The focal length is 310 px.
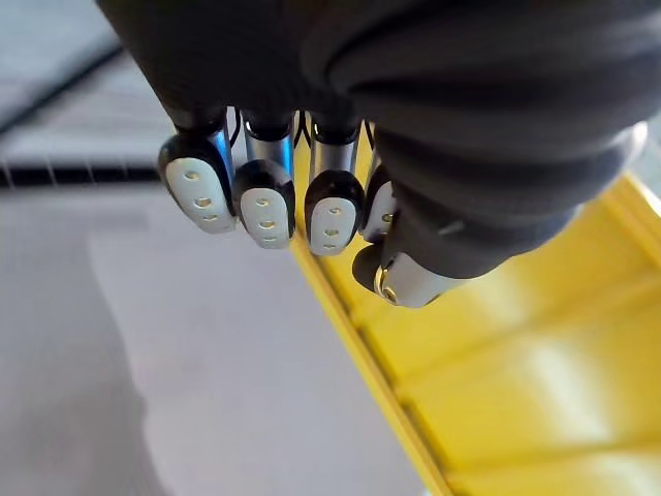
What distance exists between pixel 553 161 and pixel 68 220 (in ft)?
3.188

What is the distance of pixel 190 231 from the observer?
0.900 meters

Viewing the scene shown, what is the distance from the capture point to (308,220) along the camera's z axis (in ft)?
0.368

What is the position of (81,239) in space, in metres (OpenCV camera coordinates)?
(-0.604, -0.049, 0.737)

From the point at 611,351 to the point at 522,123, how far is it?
21.6 centimetres

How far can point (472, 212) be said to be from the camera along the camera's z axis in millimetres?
60

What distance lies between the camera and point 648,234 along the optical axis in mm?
169

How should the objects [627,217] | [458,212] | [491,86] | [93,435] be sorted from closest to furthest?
[491,86]
[458,212]
[627,217]
[93,435]

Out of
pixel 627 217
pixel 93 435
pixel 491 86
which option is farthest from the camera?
pixel 93 435

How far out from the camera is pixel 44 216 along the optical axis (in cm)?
72.0

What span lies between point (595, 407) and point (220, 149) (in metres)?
0.261

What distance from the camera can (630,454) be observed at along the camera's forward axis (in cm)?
19.5

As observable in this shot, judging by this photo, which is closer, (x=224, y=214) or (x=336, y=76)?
(x=336, y=76)

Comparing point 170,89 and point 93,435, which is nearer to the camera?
point 170,89

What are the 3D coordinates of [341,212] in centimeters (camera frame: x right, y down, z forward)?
(0.1, -1.6, 10.2)

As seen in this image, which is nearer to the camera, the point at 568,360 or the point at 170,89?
the point at 170,89

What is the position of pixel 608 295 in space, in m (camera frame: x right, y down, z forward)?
(0.162, 0.021, 0.184)

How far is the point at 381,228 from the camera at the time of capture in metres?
0.100

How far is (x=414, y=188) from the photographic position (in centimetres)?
6.5

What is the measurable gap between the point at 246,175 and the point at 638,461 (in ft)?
0.933

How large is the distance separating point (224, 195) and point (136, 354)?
0.727 m

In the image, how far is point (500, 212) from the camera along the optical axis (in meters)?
0.057

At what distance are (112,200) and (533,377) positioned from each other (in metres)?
0.985
